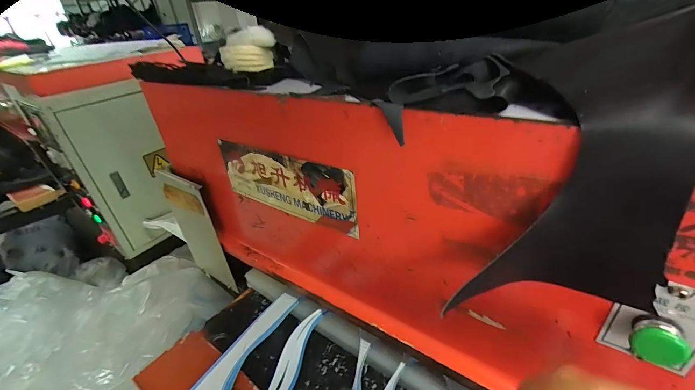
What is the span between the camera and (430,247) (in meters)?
0.36

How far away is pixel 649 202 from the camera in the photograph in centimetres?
21.2

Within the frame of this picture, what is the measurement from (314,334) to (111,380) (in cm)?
40.4

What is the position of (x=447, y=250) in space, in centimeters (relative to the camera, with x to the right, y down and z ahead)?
(11.4, 6.3, 35.2)

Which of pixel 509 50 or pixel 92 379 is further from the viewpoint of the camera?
pixel 92 379

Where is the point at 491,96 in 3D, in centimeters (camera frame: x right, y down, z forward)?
(11.9, -8.2, 25.8)

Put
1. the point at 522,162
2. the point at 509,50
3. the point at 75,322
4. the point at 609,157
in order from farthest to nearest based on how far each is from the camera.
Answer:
1. the point at 75,322
2. the point at 509,50
3. the point at 522,162
4. the point at 609,157

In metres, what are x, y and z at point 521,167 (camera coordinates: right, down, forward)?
(0.145, -0.023, 0.258)

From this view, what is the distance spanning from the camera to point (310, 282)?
1.848 feet

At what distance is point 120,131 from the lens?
950 millimetres

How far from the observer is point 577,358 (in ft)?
1.51

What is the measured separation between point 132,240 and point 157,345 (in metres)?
0.60

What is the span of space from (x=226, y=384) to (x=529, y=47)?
0.59 metres

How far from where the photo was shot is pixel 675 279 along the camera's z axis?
232 millimetres

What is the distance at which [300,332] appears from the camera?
52.6 centimetres

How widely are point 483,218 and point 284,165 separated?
10.80 inches

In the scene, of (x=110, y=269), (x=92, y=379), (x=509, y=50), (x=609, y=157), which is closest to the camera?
(x=609, y=157)

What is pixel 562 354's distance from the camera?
1.527 feet

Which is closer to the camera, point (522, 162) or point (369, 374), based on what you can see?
point (522, 162)

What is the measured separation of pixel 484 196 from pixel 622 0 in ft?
0.70

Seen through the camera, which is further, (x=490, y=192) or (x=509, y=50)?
(x=509, y=50)

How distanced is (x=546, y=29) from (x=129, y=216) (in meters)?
1.20

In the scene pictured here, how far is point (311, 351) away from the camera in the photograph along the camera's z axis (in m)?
0.55
